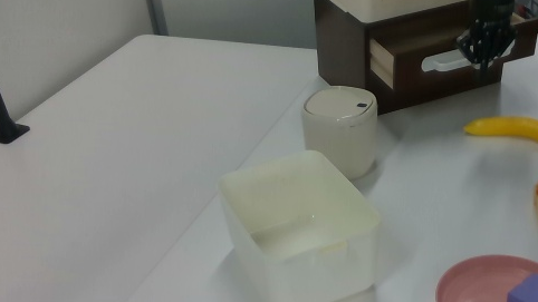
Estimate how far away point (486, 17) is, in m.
1.17
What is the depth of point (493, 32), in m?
1.21
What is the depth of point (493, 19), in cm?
116.3
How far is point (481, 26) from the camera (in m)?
1.19
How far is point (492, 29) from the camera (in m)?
1.20
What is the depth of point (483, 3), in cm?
115.4
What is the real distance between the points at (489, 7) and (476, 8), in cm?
2.7
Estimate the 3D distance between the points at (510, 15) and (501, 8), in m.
0.03
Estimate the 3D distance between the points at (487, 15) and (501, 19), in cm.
2.7
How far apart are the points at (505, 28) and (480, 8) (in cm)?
7.9
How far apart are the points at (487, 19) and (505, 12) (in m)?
0.03
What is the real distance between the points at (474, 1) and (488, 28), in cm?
5.7
